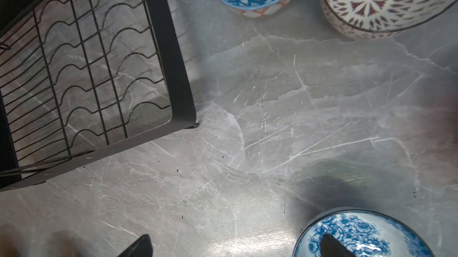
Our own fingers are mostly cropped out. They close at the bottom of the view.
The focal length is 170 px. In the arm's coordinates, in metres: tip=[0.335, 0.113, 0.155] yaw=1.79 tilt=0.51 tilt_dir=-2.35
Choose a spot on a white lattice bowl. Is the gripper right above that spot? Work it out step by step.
White lattice bowl: pixel (362, 18)
Where the gripper would land: (264, 180)
Offset right in the image ≈ 0.104 m
Offset up in the image ≈ 0.173 m
Image right, in the arm's axes = (cos(yaw), sin(yaw)) = (cos(1.79), sin(1.79)) = (-0.217, 0.976)
Image up, in the arm's axes = (-sin(yaw), cos(yaw)) = (-0.976, -0.217)
Move = offset right · image right + offset up · image up = 0.104 · (-0.217, 0.976) + 0.173 · (-0.976, -0.217) = (-0.191, 0.064) m
Goal = tip + move = (0.335, 0.113) + (-0.191, 0.064) = (0.144, 0.177) m
Length of the move = √((-0.191)² + 0.064²) = 0.201 m
Lined up (within 0.02 m)? 0.201 ≥ 0.02, so no
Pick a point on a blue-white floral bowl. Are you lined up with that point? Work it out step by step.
Blue-white floral bowl: pixel (384, 243)
Where the gripper would land: (264, 180)
Offset right in the image ≈ 0.131 m
Offset up in the image ≈ -0.053 m
Image right, in the arm's axes = (cos(yaw), sin(yaw)) = (cos(1.79), sin(1.79)) = (-0.217, 0.976)
Image up, in the arm's axes = (-sin(yaw), cos(yaw)) = (-0.976, -0.217)
Move = offset right · image right + offset up · image up = 0.131 · (-0.217, 0.976) + (-0.053) · (-0.976, -0.217) = (0.023, 0.139) m
Goal = tip + move = (0.335, 0.113) + (0.023, 0.139) = (0.358, 0.252) m
Length of the move = √(0.023² + 0.139²) = 0.141 m
Lined up (within 0.02 m)? 0.141 ≥ 0.02, so no
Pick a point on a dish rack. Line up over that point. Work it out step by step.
Dish rack: pixel (95, 89)
Where the gripper would land: (264, 180)
Offset right in the image ≈ -0.291 m
Offset up in the image ≈ 0.133 m
Image right, in the arm's axes = (cos(yaw), sin(yaw)) = (cos(1.79), sin(1.79)) = (-0.217, 0.976)
Image up, in the arm's axes = (-sin(yaw), cos(yaw)) = (-0.976, -0.217)
Move = offset right · image right + offset up · image up = -0.291 · (-0.217, 0.976) + 0.133 · (-0.976, -0.217) = (-0.067, -0.313) m
Goal = tip + move = (0.335, 0.113) + (-0.067, -0.313) = (0.268, -0.200) m
Length of the move = √((-0.067)² + (-0.313)²) = 0.320 m
Lined up already (within 0.02 m)? 0.320 ≥ 0.02, so no
